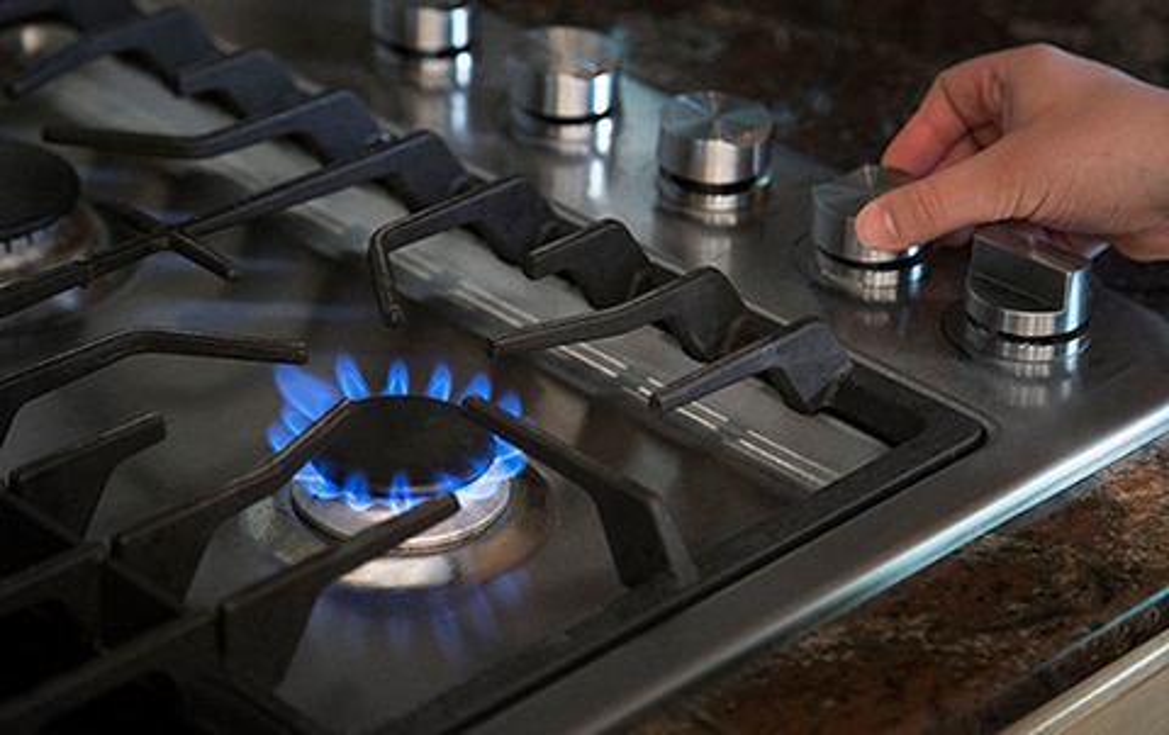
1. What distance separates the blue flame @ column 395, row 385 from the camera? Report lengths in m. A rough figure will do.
1.23 meters
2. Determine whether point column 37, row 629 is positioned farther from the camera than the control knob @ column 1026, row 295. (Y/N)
N
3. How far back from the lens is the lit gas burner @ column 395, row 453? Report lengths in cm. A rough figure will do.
112 centimeters
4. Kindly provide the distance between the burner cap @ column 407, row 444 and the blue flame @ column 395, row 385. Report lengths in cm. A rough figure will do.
10 centimeters
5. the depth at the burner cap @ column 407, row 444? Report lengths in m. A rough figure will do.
1.13 meters
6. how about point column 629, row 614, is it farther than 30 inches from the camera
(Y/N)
Y
